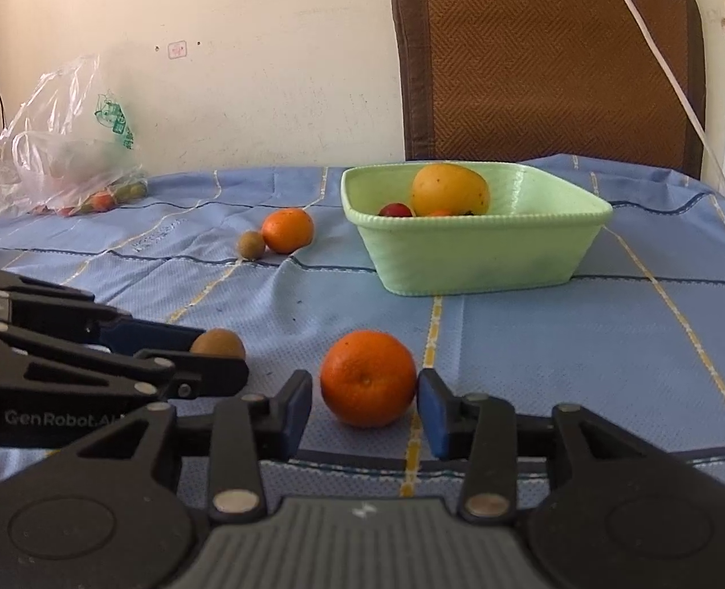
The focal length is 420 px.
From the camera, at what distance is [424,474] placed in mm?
146

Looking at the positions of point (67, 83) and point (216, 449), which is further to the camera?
point (67, 83)

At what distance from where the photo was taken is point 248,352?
0.707ft

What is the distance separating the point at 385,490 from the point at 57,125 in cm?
69.5

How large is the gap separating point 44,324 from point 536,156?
0.495 metres

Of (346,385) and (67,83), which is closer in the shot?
(346,385)

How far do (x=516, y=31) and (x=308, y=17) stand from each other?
0.251 metres

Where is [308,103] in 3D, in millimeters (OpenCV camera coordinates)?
(-70, -244, 504)

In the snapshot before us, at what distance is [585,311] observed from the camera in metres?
0.230

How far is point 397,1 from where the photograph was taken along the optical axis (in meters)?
0.390

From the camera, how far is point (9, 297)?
130mm

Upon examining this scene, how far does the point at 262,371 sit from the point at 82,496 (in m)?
0.152

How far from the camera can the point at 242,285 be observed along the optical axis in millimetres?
284

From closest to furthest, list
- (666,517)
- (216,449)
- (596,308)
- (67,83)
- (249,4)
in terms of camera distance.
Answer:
(666,517), (216,449), (596,308), (249,4), (67,83)

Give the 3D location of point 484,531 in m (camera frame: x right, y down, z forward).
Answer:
(0.017, 0.033, 0.050)

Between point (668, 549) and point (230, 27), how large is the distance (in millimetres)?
620

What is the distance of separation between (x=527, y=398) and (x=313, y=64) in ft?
1.541

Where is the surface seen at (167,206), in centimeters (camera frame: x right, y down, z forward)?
(-25.0, -11.1, 49.8)

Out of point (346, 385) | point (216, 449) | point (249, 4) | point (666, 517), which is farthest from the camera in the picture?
point (249, 4)

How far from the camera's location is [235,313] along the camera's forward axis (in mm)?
251

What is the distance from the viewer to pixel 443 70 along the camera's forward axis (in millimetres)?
427

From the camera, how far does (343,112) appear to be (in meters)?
0.500

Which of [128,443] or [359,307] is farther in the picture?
[359,307]
